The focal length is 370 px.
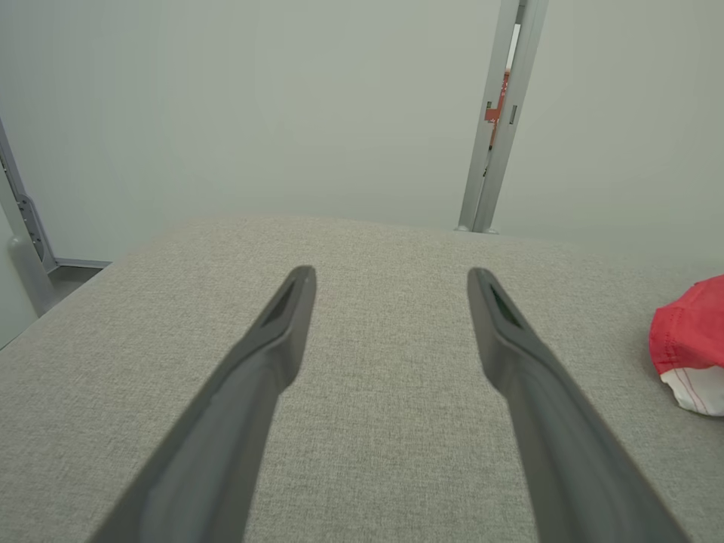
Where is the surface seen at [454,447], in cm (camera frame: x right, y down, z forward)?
(5.5, 10.4, 21.7)

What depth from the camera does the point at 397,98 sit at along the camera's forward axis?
683 millimetres

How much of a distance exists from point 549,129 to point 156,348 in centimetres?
74.1

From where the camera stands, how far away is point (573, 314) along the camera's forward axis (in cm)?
32.2

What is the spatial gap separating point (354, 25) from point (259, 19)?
6.56 inches

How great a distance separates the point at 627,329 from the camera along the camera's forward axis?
0.307 metres

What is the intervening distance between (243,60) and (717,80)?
883 millimetres

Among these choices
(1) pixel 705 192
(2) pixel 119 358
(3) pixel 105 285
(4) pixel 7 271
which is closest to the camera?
(2) pixel 119 358

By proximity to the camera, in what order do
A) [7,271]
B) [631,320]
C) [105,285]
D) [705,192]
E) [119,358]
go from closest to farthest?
[119,358] → [631,320] → [105,285] → [7,271] → [705,192]

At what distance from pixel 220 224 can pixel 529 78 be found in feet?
1.957

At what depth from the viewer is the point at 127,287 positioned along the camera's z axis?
0.347 meters

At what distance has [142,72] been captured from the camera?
0.688m

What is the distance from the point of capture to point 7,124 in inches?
29.49

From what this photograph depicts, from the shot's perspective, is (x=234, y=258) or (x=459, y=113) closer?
(x=234, y=258)

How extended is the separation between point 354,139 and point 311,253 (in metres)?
0.414

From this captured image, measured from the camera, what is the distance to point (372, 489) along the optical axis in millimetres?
198

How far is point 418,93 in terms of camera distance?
676mm

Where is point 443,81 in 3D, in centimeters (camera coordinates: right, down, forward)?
(15.1, -35.4, 66.2)

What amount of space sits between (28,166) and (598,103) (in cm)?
118.1

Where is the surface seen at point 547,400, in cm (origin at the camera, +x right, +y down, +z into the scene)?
(3.4, 2.3, 6.5)

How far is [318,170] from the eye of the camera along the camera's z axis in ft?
2.513

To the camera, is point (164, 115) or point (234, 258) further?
point (164, 115)

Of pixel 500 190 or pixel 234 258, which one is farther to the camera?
pixel 500 190
